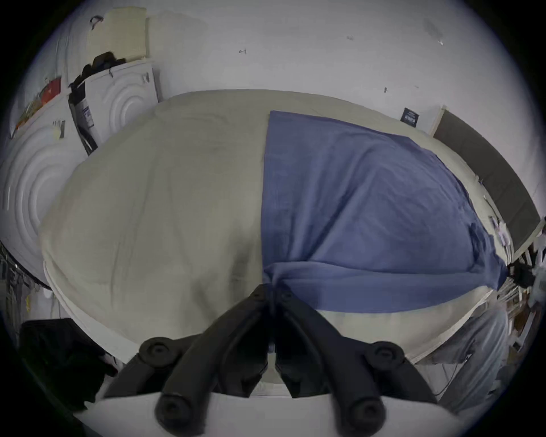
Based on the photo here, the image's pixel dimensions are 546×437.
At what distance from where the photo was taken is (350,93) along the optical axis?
2.549 ft

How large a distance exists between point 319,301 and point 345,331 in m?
0.042

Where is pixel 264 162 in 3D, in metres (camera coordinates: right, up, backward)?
(-0.013, 0.084, -0.230)

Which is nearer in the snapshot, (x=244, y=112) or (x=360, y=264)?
(x=360, y=264)

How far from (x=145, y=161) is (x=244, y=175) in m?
0.211

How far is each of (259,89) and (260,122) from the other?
0.774 metres

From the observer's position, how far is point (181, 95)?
718 mm

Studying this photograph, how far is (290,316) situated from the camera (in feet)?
0.236

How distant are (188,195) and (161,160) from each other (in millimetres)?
129

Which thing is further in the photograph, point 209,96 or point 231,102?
point 209,96

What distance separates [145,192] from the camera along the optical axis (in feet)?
0.601

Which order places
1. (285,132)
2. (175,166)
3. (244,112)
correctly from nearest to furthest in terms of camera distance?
(175,166), (285,132), (244,112)

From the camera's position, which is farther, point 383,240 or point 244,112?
point 244,112

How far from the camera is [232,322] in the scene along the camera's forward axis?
0.065 metres

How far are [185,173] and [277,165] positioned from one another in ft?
0.447

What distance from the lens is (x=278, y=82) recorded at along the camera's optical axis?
77.5 centimetres

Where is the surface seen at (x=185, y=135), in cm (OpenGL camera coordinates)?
(-19.1, 18.1, -28.6)

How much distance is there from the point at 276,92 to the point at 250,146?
73.3 cm

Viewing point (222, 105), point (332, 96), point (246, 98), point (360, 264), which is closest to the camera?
point (360, 264)

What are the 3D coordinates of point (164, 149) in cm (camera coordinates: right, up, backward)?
(-21.7, 13.9, -25.3)

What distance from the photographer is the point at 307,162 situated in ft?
0.776

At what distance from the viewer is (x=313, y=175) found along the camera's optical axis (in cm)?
21.8

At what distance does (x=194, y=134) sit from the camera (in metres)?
0.290
